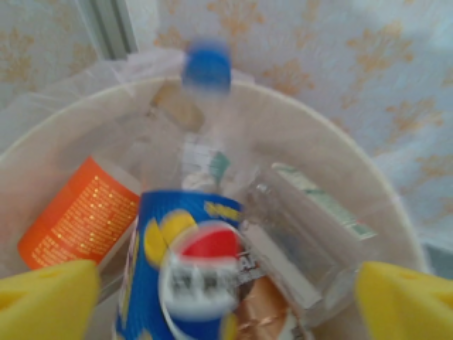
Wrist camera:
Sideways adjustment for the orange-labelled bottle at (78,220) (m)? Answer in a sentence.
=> The lateral shift required before the jaws line up with the orange-labelled bottle at (78,220) is 0.095 m left.
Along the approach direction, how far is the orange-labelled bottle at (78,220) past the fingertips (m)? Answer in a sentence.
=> The approach depth from the fingertips to the orange-labelled bottle at (78,220) is about 0.075 m.
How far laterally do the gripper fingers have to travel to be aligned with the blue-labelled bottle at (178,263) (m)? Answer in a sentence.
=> Measured sideways from the fingers, the position of the blue-labelled bottle at (178,263) is 0.021 m left.
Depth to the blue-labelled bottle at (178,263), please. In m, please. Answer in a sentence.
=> The camera sees the blue-labelled bottle at (178,263) at a depth of 0.119 m.
